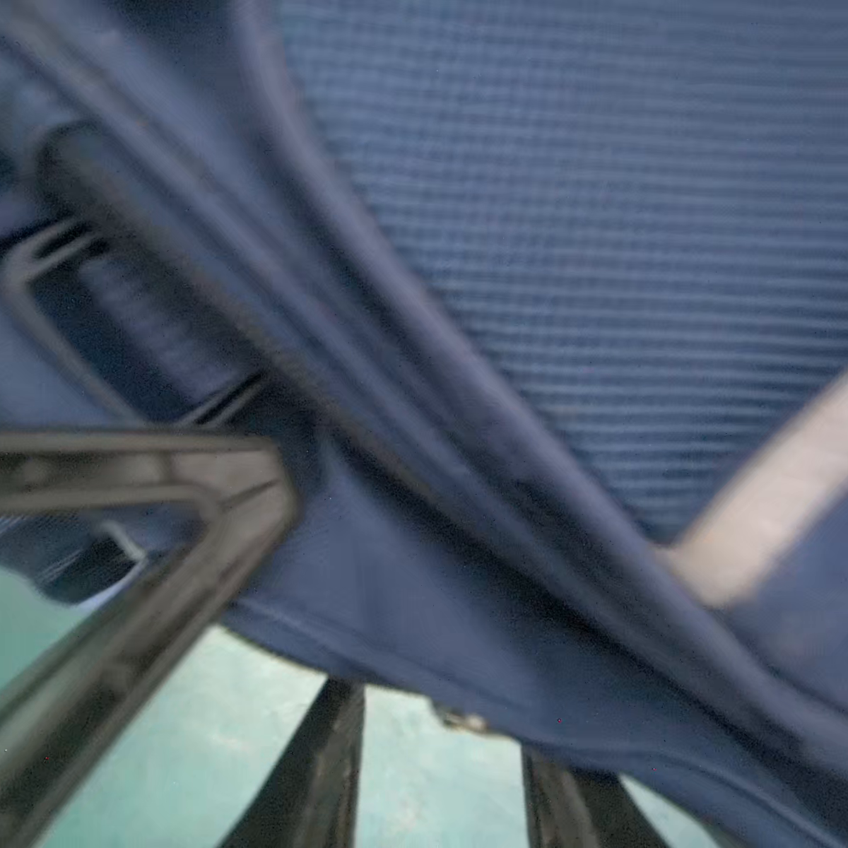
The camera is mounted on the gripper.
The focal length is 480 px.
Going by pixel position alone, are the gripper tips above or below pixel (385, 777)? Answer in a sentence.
In the frame, the gripper tips are above pixel (385, 777).
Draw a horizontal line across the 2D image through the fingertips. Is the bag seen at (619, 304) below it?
No.
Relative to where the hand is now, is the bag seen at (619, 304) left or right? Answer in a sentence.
With respect to the fingers, the bag seen at (619, 304) is located on the right.
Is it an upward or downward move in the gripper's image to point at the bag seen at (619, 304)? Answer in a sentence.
For pointing at the bag seen at (619, 304), the required shift in the wrist image is up.
